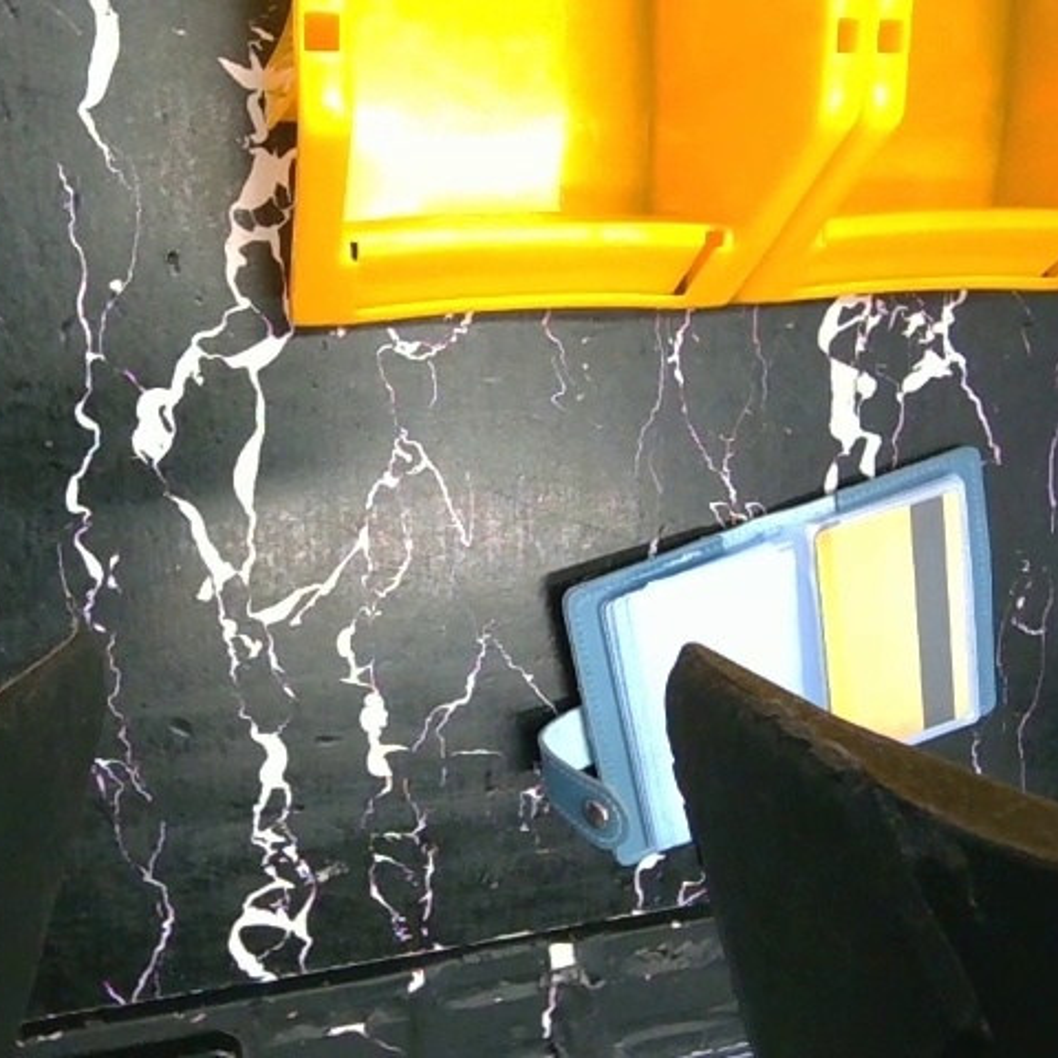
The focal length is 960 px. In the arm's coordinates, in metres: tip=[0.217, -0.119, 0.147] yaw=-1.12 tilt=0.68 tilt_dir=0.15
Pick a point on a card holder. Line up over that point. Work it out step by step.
Card holder: at (834, 594)
Spot straight below the gripper: (274, 496)
Offset right in the image ~ 0.183 m
Offset up in the image ~ -0.037 m
Image right, in the arm's axes = (cos(yaw), sin(yaw)) = (cos(-1.12), sin(-1.12)) = (0.436, -0.900)
Image up, in the arm's axes = (-sin(yaw), cos(yaw)) = (0.900, 0.436)
Move = offset right * image right + offset up * image up = 0.183 * (0.436, -0.900) + (-0.037) * (0.900, 0.436) = (0.046, -0.181) m
New position = tip + move = (0.217, -0.119) + (0.046, -0.181) = (0.263, -0.300) m
Distance to move = sqrt(0.046**2 + (-0.181)**2) = 0.187 m
Already lined up (within 0.02 m)? 0.187 >= 0.02, so no
